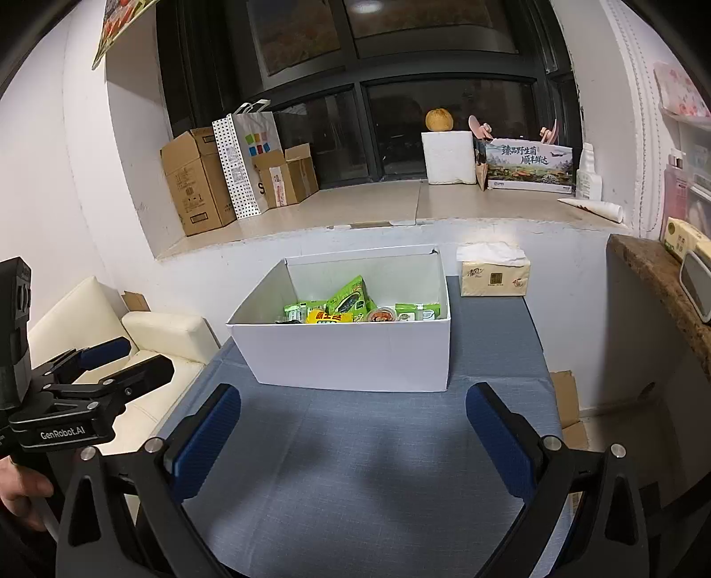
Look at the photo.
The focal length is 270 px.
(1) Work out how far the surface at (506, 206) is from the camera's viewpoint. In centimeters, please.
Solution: 53.3 centimeters.
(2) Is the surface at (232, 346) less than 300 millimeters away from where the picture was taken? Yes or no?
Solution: No.
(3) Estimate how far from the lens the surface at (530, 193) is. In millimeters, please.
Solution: 617 millimeters.
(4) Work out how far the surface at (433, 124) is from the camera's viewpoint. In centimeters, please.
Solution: 70.6 centimeters.
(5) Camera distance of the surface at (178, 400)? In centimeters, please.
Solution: 75.8 centimeters.
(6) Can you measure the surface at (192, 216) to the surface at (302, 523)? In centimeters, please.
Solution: 103.6 centimeters.
